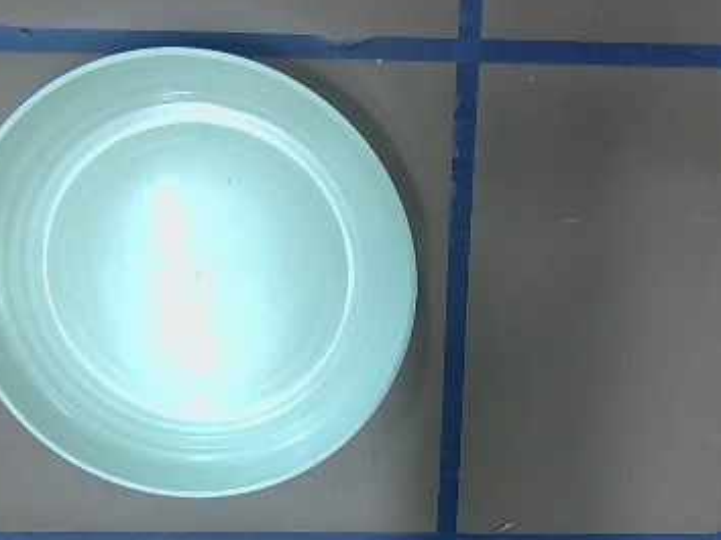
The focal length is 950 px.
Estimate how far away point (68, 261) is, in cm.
42.0
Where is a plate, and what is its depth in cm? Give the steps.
Position in the image: (184, 274)
Edges: (186, 49), (186, 496)
Span in the image = 496 - 49 = 447 px
Physical span ≈ 19.7 cm
Depth = focal length · physical span / span in the image = 950 · 19.7 / 447 = 41.9 cm
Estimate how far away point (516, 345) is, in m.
0.448
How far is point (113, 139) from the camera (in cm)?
40.5
